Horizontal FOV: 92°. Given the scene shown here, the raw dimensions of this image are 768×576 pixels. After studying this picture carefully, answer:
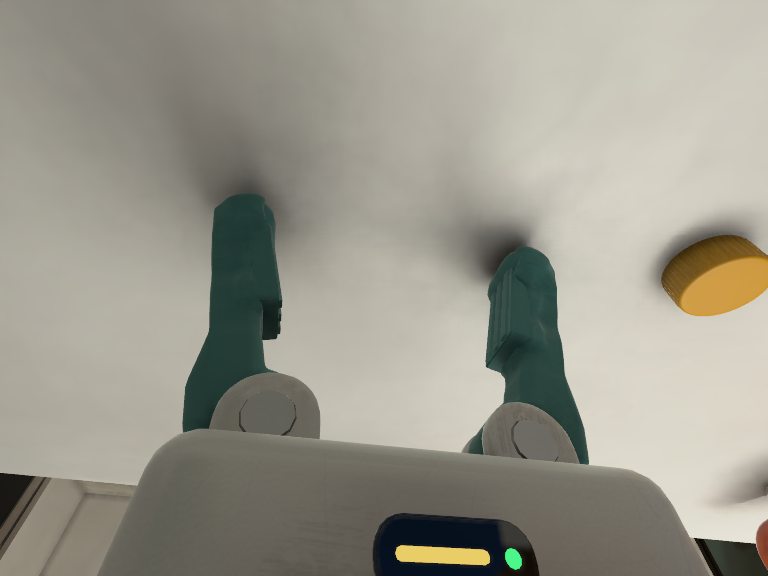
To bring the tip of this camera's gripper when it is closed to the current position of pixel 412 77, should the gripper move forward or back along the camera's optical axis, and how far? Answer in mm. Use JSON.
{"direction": "back", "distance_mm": 30}

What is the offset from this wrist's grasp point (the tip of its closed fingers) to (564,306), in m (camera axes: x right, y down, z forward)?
(0.069, 0.021, 0.024)

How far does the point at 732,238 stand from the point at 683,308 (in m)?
0.03

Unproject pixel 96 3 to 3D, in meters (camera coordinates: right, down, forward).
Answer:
(-0.064, -0.063, 0.082)

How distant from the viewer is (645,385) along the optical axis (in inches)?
7.24

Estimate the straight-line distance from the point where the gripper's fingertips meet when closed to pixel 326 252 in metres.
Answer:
0.02

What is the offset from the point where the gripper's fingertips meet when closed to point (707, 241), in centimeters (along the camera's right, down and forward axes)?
(10.5, -0.2, 0.0)

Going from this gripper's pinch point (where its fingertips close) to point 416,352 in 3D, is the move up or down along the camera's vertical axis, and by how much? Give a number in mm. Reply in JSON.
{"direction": "down", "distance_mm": 42}

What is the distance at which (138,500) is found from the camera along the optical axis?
4.0 centimetres

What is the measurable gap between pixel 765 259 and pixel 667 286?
1.01 inches

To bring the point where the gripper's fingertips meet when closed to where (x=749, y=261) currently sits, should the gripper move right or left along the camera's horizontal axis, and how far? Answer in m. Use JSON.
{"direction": "right", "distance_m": 0.112}

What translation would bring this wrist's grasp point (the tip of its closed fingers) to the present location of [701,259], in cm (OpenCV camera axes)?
(10.2, 0.4, -0.1)

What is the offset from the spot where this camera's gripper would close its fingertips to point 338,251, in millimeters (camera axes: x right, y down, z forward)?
(-18, 1, 6)

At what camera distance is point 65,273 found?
0.14 meters

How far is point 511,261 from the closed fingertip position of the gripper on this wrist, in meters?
0.04

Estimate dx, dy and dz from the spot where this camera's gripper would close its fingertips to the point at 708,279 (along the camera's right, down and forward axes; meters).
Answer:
(0.104, 0.011, -0.002)

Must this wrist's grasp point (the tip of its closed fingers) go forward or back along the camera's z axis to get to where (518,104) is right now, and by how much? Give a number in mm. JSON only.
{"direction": "back", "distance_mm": 26}

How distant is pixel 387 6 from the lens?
82mm

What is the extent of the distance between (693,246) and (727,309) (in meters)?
0.03

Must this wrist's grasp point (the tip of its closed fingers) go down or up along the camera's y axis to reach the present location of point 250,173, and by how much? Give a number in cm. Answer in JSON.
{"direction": "up", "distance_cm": 2.0}
